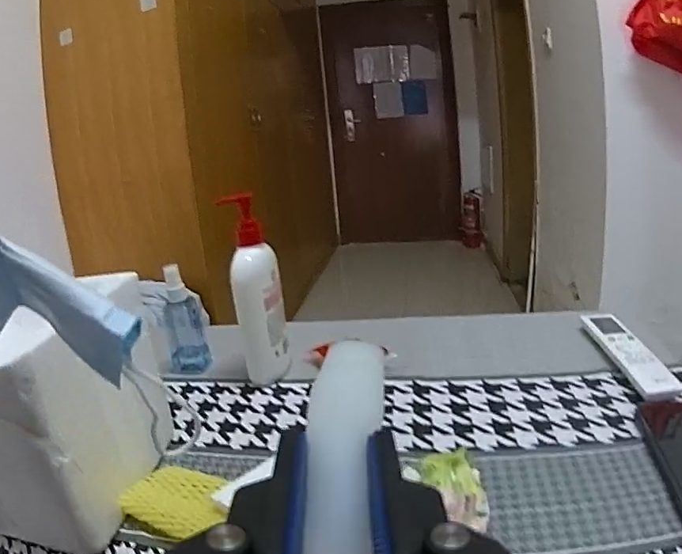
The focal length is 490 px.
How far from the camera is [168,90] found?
56.57 inches

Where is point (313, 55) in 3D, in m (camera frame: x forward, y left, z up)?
(3.447, 0.204, 1.708)

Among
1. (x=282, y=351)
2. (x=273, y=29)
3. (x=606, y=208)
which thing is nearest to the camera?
(x=282, y=351)

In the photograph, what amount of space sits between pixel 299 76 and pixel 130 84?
5.780 ft

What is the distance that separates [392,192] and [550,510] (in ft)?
12.440

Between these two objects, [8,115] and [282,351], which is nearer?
[282,351]

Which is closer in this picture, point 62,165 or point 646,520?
point 646,520

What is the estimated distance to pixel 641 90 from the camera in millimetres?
1118

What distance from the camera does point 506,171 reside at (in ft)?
8.912

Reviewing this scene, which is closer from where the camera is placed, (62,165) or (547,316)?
(547,316)

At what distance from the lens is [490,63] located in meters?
2.802

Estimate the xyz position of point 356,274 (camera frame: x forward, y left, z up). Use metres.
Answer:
(3.360, -0.107, 0.019)

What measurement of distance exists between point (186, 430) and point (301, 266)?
2457mm

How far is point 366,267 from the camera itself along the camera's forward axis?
3.475 meters

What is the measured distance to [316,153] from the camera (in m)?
3.429

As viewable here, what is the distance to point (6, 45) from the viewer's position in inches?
49.11

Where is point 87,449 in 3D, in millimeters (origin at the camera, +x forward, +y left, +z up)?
(284, 174, -115)

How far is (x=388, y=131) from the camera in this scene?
3824 mm

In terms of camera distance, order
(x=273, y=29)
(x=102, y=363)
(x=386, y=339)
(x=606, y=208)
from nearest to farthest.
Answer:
(x=102, y=363), (x=386, y=339), (x=606, y=208), (x=273, y=29)

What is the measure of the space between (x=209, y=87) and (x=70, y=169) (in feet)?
1.954

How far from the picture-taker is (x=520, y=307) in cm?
254.0

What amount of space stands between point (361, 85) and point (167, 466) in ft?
12.426

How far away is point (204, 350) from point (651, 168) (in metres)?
1.300
